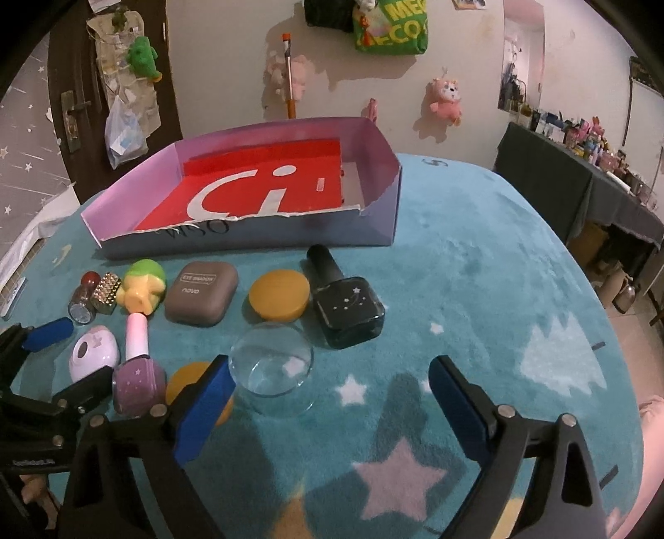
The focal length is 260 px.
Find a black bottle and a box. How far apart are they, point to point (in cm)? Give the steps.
Black bottle: pixel (349, 309), depth: about 13.5 cm
Box: pixel (365, 219), depth: about 17.5 cm
Gap across the image: about 6.2 cm
Depth gap = 17.5 - 13.5 = 4.0 cm
Total distance = sqrt(gap across the image^2 + depth gap^2) = sqrt(6.2^2 + 4.0^2) = 7.4 cm
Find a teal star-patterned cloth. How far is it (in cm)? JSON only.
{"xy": [476, 281], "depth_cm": 17.1}
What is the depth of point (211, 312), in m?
0.144
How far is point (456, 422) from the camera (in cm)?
7.8
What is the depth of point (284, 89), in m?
0.876
